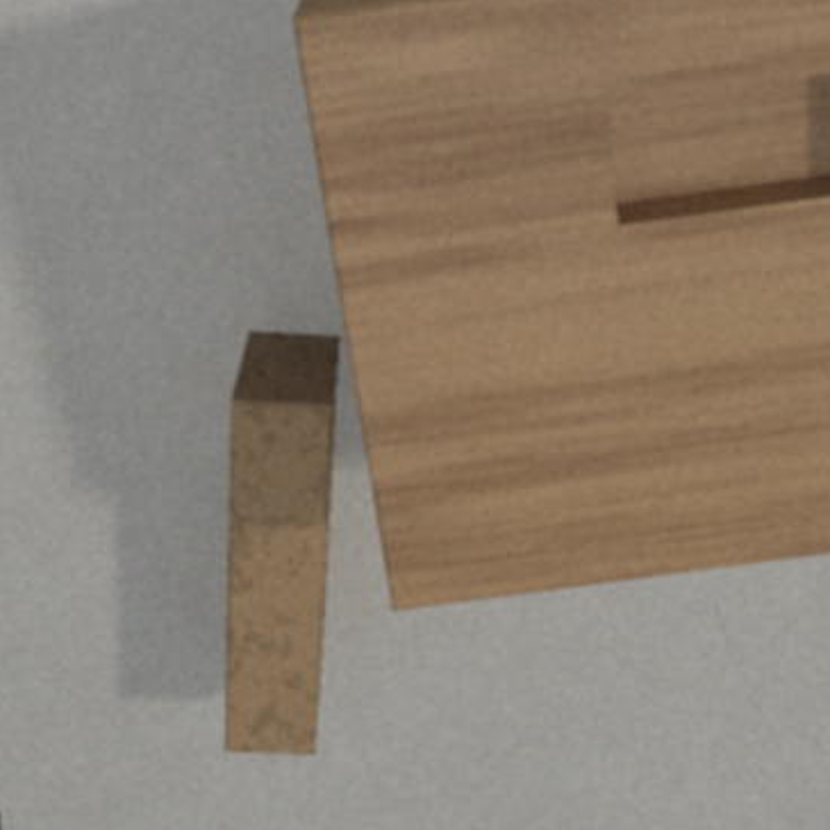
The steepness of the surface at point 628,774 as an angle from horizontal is 0 degrees.
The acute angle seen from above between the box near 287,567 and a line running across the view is 86 degrees.
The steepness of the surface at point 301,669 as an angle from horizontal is 0 degrees.
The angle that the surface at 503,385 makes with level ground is 0 degrees.
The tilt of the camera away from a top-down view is 26 degrees.
